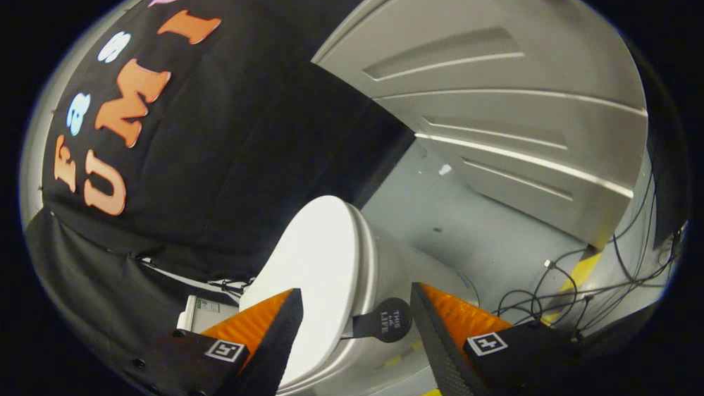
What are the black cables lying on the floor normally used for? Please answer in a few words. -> Carrying electrical power or data
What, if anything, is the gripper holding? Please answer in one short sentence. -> The gripper does not appear to be holding anything.
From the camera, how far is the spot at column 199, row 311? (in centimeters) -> 45
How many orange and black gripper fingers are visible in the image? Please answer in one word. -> Two
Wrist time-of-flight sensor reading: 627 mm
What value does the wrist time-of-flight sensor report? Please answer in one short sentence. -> The wrist time-of-flight sensor reports 627 mm.
